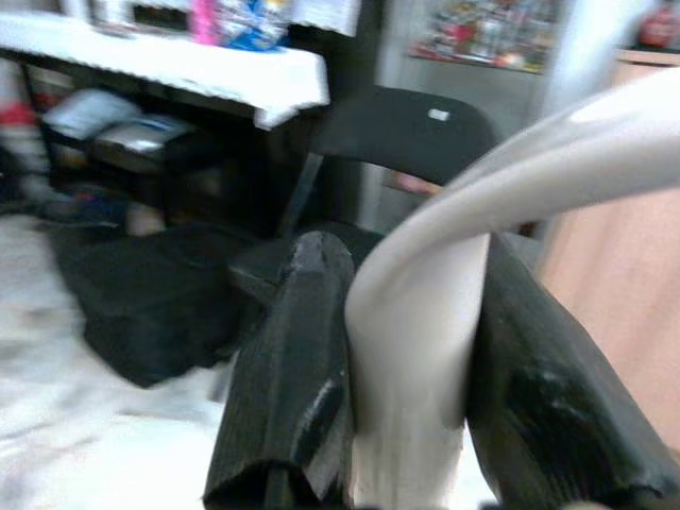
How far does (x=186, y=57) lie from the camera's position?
104.9 cm

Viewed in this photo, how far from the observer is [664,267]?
0.849 metres

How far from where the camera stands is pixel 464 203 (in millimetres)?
73

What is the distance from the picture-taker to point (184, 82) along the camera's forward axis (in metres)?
1.074

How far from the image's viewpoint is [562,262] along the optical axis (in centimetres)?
91.5

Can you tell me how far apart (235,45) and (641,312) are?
1.132 m

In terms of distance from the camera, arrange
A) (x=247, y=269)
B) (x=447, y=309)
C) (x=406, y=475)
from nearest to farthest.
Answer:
(x=447, y=309), (x=406, y=475), (x=247, y=269)

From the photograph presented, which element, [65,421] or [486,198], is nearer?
[486,198]

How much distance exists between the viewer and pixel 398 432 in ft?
0.247

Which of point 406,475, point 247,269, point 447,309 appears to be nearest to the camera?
point 447,309

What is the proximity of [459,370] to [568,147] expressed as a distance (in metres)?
0.037

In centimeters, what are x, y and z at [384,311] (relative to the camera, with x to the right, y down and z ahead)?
(0.6, 0.9, 6.1)

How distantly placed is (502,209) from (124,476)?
98.4cm

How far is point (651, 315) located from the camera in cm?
88.4

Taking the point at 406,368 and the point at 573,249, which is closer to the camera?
the point at 406,368

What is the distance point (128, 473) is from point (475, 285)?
3.225ft

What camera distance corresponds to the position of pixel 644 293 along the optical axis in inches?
34.52

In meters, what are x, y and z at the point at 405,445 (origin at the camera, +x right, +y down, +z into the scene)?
(0.012, 0.035, 0.077)

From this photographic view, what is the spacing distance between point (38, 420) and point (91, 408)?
0.096 m

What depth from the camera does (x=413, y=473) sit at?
0.080 m

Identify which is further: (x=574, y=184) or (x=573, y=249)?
(x=573, y=249)

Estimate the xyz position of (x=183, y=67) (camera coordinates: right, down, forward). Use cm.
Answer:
(-38.5, -44.9, 106.2)

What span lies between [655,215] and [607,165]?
95.2 cm
